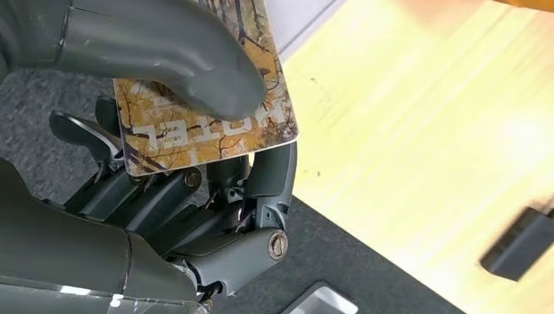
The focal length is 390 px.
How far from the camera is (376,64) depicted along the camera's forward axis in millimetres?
228

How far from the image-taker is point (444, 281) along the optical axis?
36.4cm

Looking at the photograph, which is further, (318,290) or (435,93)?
(318,290)

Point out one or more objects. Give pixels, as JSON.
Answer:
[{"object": "brown card", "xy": [210, 140]}]

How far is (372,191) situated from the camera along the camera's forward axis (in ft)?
0.905

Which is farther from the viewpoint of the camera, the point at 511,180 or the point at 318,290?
the point at 318,290

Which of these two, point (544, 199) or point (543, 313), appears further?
point (543, 313)

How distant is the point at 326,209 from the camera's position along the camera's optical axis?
0.268m

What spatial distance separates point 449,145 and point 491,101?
0.132ft

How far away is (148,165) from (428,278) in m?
0.312

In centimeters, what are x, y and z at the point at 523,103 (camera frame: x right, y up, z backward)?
(17.4, 3.8, -28.3)

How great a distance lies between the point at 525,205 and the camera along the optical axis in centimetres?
34.7

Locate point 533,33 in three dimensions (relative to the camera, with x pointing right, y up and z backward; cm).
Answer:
(16.3, 7.9, -25.5)

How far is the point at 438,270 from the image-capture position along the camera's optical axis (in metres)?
0.353

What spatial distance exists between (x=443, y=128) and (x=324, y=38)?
11.5 cm

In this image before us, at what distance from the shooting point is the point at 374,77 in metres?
0.231

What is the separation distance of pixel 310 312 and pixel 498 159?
137.1cm

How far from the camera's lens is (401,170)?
276 millimetres
